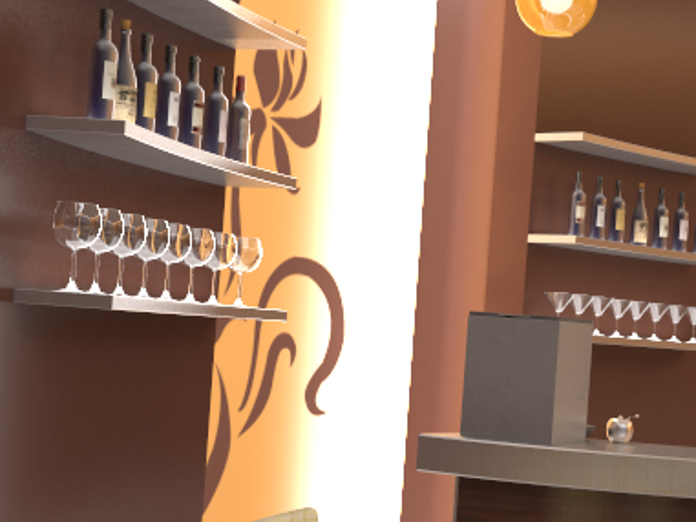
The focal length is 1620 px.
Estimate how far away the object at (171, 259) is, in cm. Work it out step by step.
Edges: (169, 222), (168, 299)
Actual span ≈ 22.0 cm
Span in the image = √((169 - 168)² + (299 - 222)²) = 77 px
Depth = focal length × actual span / span in the image = 1620 × 22.0 / 77 = 462.9 cm
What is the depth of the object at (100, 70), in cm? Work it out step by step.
Edges: (109, 8), (99, 119)
Actual span ≈ 27.9 cm
Span in the image = √((109 - 99)² + (119 - 8)²) = 111 px
Depth = focal length × actual span / span in the image = 1620 × 27.9 / 111 = 407.2 cm
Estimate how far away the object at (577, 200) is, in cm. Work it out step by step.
Edges: (579, 171), (573, 236)
Actual span ≈ 28.5 cm
Span in the image = √((579 - 573)² + (236 - 171)²) = 65 px
Depth = focal length × actual span / span in the image = 1620 × 28.5 / 65 = 710.3 cm
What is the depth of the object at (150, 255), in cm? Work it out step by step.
Edges: (153, 219), (149, 297)
Actual span ≈ 21.5 cm
Span in the image = √((153 - 149)² + (297 - 219)²) = 78 px
Depth = focal length × actual span / span in the image = 1620 × 21.5 / 78 = 446.5 cm
